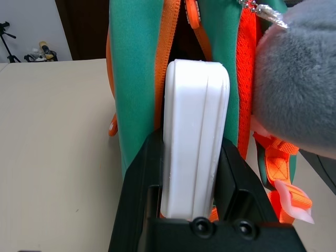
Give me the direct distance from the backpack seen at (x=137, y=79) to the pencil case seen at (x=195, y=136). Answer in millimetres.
roughly 47 mm
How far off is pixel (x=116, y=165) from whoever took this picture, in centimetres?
I'd estimate 28.3 cm.
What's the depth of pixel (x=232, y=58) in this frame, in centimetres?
About 11.5 cm.
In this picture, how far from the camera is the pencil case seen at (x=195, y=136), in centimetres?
It's roughly 10.2 cm from the lens.
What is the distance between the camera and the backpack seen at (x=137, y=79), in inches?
Its depth is about 4.6 in.
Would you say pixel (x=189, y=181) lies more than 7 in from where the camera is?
no
